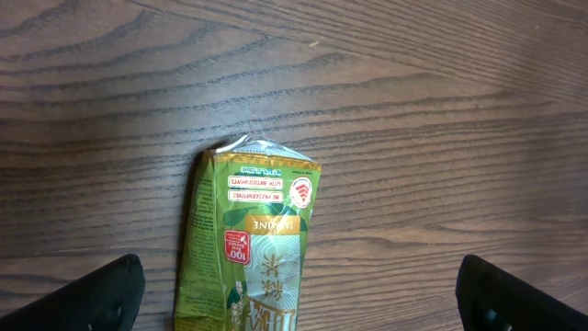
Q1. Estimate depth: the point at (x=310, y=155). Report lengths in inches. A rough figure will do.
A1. I'd say 8 in.

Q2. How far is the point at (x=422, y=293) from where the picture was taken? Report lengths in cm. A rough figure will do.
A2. It's 24 cm away.

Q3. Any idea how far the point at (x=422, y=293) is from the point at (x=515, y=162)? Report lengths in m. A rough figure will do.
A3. The distance is about 0.16 m.

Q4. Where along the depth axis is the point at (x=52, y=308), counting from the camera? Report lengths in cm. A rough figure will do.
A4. About 6 cm.

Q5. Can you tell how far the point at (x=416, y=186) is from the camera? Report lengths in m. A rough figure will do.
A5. It's about 0.23 m away.

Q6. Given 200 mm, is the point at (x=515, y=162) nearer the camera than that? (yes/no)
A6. no

